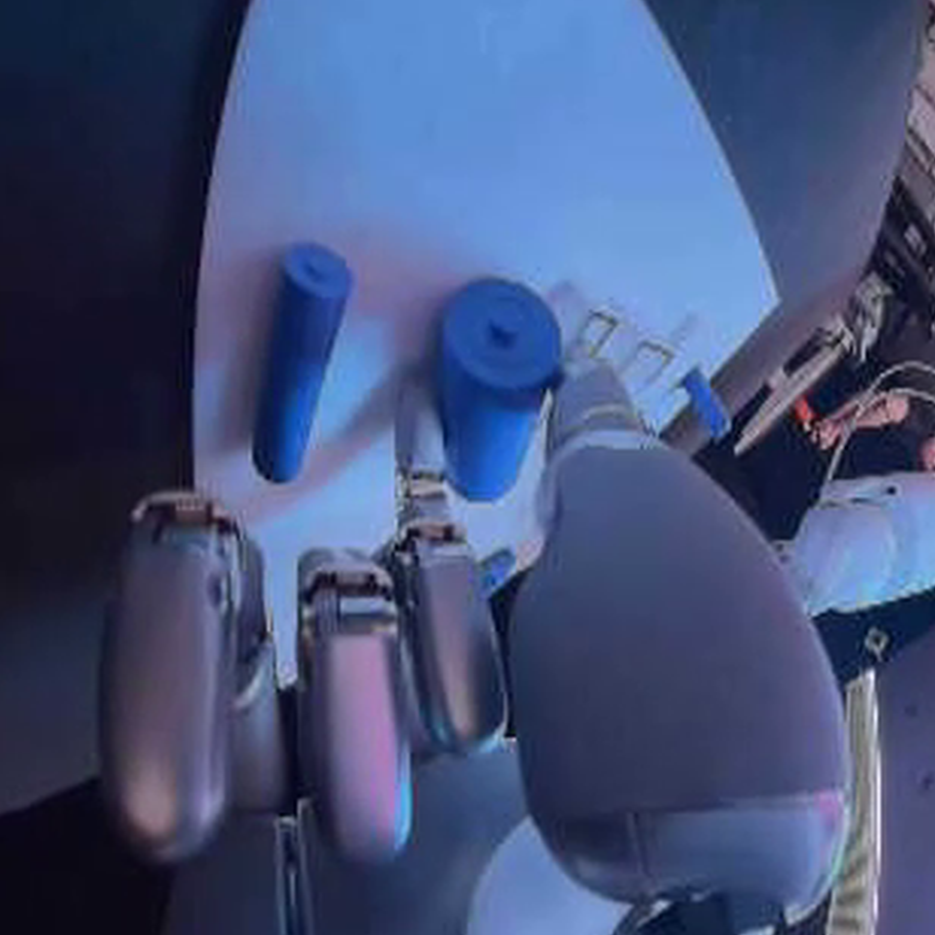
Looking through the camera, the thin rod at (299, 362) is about 7.7 centimetres away.
